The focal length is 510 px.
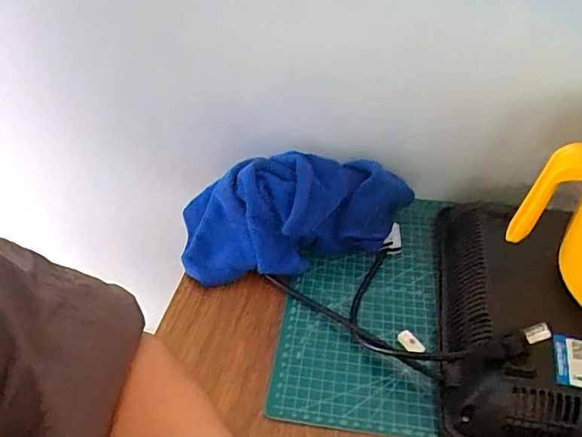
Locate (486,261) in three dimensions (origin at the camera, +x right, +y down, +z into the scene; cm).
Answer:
(17.9, 3.9, 46.2)

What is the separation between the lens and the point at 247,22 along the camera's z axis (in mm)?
250

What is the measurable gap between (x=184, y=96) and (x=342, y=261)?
0.750ft

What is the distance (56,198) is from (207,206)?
0.243 metres

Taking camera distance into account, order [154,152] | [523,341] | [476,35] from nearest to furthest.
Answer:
[476,35], [523,341], [154,152]

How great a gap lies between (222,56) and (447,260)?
30.8cm

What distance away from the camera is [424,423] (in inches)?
15.82

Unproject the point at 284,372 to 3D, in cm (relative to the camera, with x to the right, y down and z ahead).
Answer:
(-0.5, 13.4, 43.8)

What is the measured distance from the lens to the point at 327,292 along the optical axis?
50.3cm

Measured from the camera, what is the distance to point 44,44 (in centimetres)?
49.3

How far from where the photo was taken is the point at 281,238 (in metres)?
0.514

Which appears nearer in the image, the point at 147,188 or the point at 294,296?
the point at 294,296

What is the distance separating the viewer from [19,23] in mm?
492

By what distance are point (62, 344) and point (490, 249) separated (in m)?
0.362

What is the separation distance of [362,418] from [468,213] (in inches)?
9.83

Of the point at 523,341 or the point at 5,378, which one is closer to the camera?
the point at 5,378

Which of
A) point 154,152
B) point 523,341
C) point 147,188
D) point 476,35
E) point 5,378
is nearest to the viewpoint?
point 5,378

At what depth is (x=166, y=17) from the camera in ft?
1.104

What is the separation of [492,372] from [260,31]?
299 mm

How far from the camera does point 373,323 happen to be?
1.557ft

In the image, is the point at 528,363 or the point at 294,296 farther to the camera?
the point at 294,296

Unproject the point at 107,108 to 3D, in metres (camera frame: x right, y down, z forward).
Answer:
(-0.184, -0.110, 0.506)

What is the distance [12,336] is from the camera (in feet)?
0.767
